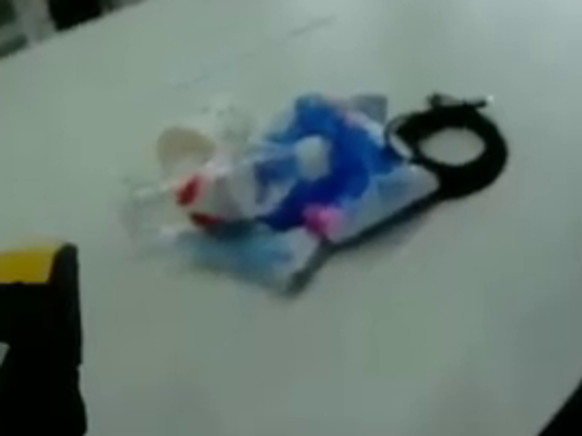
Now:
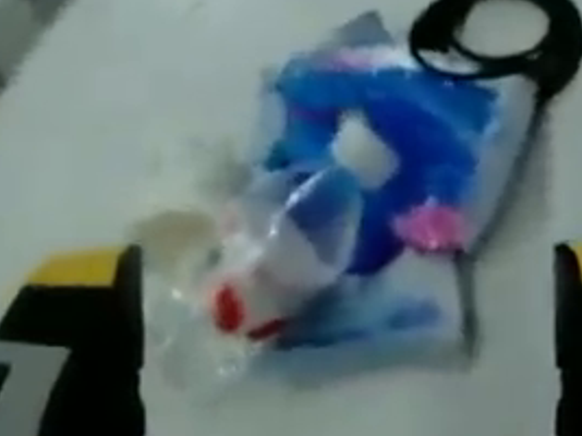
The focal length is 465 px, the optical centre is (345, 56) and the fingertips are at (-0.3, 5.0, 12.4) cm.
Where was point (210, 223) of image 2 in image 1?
[213, 148]
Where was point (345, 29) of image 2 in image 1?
[359, 98]
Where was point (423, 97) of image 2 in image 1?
[366, 150]
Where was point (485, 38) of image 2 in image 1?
[437, 147]
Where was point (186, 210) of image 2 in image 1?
[207, 137]
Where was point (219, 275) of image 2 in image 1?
[196, 171]
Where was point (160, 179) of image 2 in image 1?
[201, 116]
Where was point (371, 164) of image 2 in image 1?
[313, 166]
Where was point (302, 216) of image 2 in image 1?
[259, 170]
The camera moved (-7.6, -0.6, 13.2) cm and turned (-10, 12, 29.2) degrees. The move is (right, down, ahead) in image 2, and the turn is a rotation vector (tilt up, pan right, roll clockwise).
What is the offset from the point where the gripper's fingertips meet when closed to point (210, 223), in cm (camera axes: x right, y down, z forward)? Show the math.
Same point in image 1: (213, 148)
Lens distortion: noticeable, but triangulation still works here
Corrected for the turn = (213, 148) rotated by (10, -12, -29.2) degrees = (156, 152)
Disparity in y = 152 - 223 = -71 px
Pixels from centre = 152 - 56 = 96 px
Depth = (focal length * move down - pixels from centre * move ahead) / disparity = (465 * (-0.6) - 96 * 13.2) / (-71) = (-279 - 1267.2) / (-71) = -1546.2 / (-71) = 21.8 cm
Right of the camera: about -6.9 cm
Down from the camera: about 8.5 cm
Offset = (right, down, depth) - fingertips = (-6.9, 8.5, 21.8) - (-0.3, 5.0, 12.4) = (-6.6, 3.5, 9.4) cm
Between the fingers? no
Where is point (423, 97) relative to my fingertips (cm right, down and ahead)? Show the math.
Same point in image 1: (366, 150)
Lens distortion: small
Corrected for the turn = (366, 150) rotated by (10, -12, -29.2) degrees = (295, 73)
Disparity in x = 295 - 423 = -128 px
Pixels from centre = 295 - 345 = -50 px
Depth = (focal length * move right - pixels from centre * move ahead) / disparity = (465 * (-7.6) - (-50) * 13.2) / (-128) = (-3534 - (-660)) / (-128) = -2874 / (-128) = 22.5 cm
Right of the camera = (x - centre x) * depth / focal length = (423 - 345) * 22.5 / 465 = 3.8 cm
Down from the camera = (y - centre y) * depth / focal length = (97 - 56) * 22.5 / 465 = 2.0 cm
Offset = (right, down, depth) - fingertips = (3.8, 2.0, 22.5) - (-0.3, 5.0, 12.4) = (4.1, -3.0, 10.1) cm
Between the fingers? no
